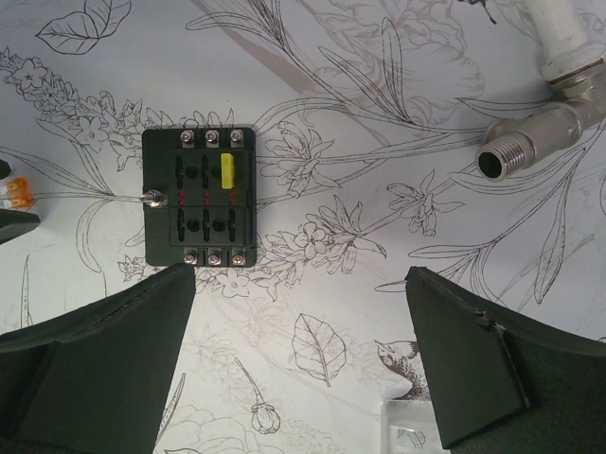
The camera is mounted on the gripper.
gripper approach offset of the yellow fuse at x=228, y=169: 73 mm.
hand lateral shift for the yellow fuse at x=228, y=169: 37 mm left.
